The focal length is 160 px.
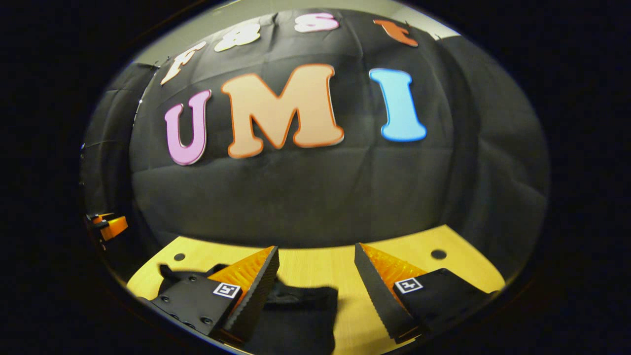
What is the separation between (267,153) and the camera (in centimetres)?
45.0

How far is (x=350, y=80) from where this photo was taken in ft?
1.218

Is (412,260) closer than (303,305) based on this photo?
No

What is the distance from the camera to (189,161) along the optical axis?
46.3 cm

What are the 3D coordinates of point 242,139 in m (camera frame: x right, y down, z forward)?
(-0.208, -0.185, 0.438)

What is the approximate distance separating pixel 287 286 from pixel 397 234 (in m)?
0.428

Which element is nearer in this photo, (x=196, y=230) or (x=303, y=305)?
(x=303, y=305)

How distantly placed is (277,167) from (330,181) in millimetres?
161

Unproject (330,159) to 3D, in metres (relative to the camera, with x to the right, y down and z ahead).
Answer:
(0.054, -0.110, 0.450)

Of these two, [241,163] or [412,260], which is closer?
[412,260]

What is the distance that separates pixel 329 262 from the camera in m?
0.400

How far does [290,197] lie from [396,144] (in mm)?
375

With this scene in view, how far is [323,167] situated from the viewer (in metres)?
0.458

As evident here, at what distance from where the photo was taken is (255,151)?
0.449 meters

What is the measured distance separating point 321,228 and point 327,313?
32.0 centimetres

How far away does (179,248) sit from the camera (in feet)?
1.458

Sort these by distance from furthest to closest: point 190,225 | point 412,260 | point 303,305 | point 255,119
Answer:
1. point 190,225
2. point 255,119
3. point 412,260
4. point 303,305

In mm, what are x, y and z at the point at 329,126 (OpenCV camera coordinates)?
(50, -211, 422)

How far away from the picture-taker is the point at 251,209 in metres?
0.505

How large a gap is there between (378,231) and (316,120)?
454mm

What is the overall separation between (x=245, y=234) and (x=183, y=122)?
55.3cm

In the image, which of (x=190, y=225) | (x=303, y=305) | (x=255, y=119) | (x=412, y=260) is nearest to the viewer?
(x=303, y=305)

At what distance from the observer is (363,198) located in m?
0.481
